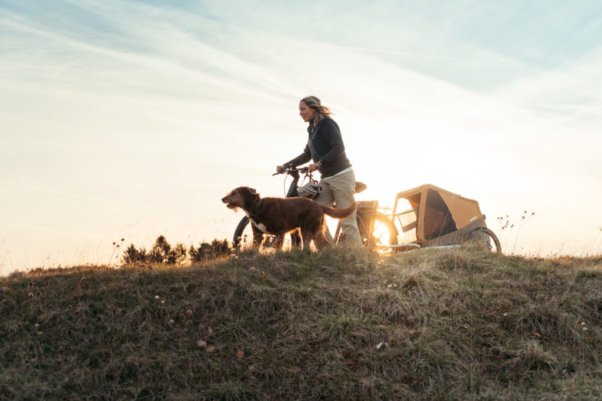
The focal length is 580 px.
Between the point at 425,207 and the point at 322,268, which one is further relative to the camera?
the point at 425,207

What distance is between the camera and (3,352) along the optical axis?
22.2 ft

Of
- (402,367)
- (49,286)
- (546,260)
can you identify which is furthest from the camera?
(546,260)

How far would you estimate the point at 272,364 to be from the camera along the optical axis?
21.0 feet

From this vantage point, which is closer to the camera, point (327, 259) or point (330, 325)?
point (330, 325)

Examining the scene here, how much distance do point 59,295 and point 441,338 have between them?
501 cm

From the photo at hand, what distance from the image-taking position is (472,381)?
6430mm

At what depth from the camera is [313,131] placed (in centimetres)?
953

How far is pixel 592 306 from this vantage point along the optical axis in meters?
8.59

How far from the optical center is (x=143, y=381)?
6180 millimetres

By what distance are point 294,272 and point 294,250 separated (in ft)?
2.25

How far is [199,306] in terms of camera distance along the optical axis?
734 cm

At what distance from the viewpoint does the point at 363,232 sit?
10781 millimetres

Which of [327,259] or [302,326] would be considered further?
[327,259]

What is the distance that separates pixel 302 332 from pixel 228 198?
2.57 metres

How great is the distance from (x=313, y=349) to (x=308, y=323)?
46cm

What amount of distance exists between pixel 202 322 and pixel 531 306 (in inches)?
177

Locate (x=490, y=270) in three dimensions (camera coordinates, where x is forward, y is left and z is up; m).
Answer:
(9.30, -3.05, -1.13)

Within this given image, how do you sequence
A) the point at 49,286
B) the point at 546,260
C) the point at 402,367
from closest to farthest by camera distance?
the point at 402,367
the point at 49,286
the point at 546,260

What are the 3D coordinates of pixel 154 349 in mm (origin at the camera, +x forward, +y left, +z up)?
(6645, 1684, -1721)

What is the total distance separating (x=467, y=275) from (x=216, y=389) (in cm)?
465

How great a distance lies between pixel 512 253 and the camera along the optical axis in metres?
10.8

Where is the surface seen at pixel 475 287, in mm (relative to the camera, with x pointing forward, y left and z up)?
(8414, -2552, -1270)
